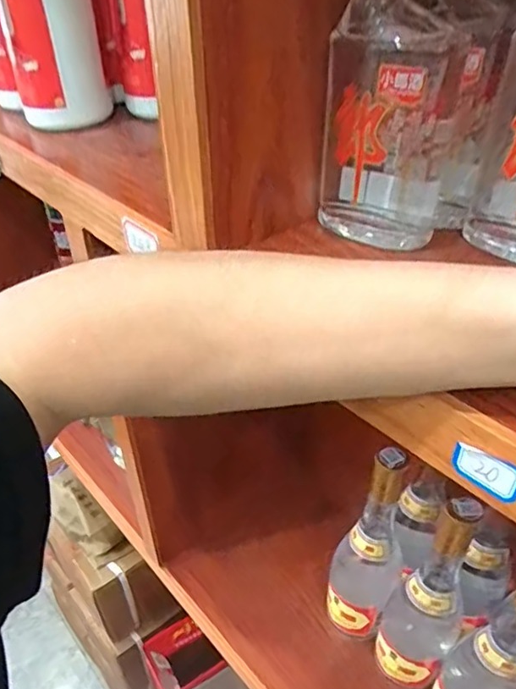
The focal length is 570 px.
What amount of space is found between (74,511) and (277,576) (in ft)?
1.874

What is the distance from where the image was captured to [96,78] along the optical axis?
52.4 cm

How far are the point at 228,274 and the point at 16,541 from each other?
158 mm

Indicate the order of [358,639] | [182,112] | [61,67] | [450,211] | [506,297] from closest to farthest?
[506,297]
[182,112]
[450,211]
[61,67]
[358,639]

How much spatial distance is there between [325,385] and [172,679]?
1069 mm

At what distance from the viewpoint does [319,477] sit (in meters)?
0.776

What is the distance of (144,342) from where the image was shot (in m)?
0.239

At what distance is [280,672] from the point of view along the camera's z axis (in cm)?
60.4

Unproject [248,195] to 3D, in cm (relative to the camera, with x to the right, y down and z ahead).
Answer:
(-0.6, -7.5, 32.8)

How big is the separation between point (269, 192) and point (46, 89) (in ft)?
0.952

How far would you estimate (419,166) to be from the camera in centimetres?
33.9

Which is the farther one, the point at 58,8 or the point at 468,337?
the point at 58,8

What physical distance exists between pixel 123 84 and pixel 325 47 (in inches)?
11.40

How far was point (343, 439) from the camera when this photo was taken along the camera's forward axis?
767 millimetres

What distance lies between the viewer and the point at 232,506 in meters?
0.741

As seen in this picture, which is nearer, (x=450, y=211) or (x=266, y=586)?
(x=450, y=211)

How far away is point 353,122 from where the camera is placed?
1.012ft

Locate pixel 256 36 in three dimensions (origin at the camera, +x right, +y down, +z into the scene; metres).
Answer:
(-0.002, -0.131, 0.290)

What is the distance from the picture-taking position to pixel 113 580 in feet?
3.463

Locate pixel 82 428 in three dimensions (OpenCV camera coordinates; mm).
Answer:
(-257, 125, 814)

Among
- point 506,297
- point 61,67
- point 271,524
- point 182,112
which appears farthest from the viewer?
point 271,524

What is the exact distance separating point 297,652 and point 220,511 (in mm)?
204

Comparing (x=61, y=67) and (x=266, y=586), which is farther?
(x=266, y=586)
